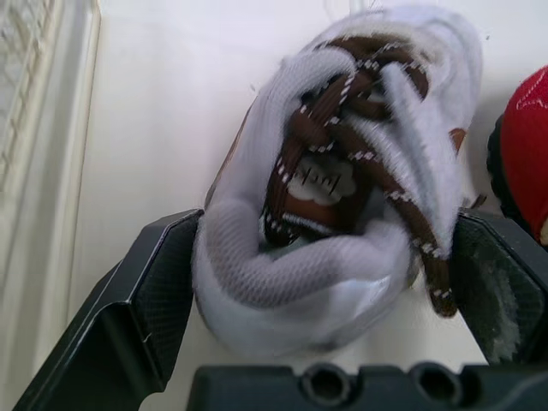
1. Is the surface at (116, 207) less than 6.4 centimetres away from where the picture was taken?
No.
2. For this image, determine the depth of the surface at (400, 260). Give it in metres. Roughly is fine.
~0.07 metres.
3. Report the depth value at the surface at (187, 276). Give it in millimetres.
~83 millimetres.
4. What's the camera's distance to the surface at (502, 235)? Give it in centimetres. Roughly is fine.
~7 centimetres.
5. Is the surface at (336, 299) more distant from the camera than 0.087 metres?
No.
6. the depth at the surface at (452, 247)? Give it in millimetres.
~83 millimetres.
